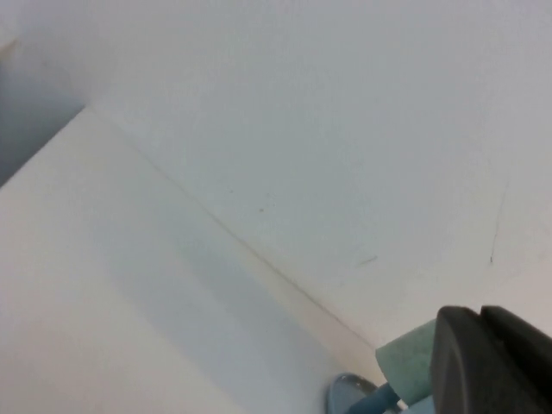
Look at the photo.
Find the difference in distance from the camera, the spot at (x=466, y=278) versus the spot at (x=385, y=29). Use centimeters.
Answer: 12.9 centimeters
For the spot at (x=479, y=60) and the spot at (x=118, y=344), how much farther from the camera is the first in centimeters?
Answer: 11.9 centimeters
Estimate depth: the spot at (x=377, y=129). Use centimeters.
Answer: 51.6 centimeters
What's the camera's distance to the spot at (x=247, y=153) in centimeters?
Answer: 54.5 centimeters
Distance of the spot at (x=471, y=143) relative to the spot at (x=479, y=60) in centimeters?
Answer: 8.1 centimeters
